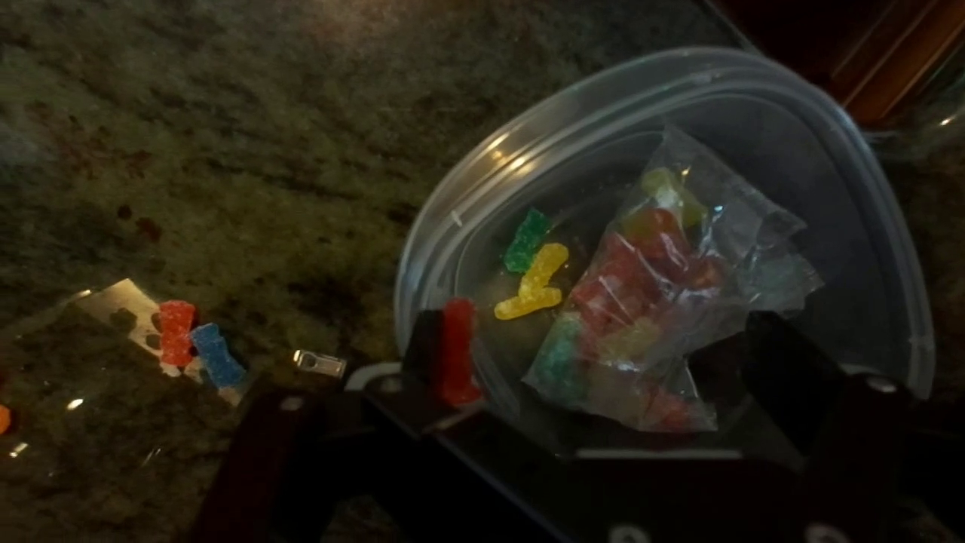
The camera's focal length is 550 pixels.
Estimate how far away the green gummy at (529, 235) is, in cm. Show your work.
Physical span ~ 2.8 cm
Endpoints: (508, 271), (542, 214)
Apparent span = sqrt((542 - 508)**2 + (271 - 214)**2) = 66 px
Distance from the camera = focal length * physical span / apparent span = 550 * 2.8 / 66 = 23.3 cm
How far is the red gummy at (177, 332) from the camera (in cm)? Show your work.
Physical span ~ 3.0 cm
Endpoints: (177, 300), (177, 367)
Apparent span = 367 - 300 = 67 px
Distance from the camera = focal length * physical span / apparent span = 550 * 3.0 / 67 = 24.6 cm
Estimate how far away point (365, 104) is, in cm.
22.8
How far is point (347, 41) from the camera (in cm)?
22.2
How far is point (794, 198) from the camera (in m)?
0.193
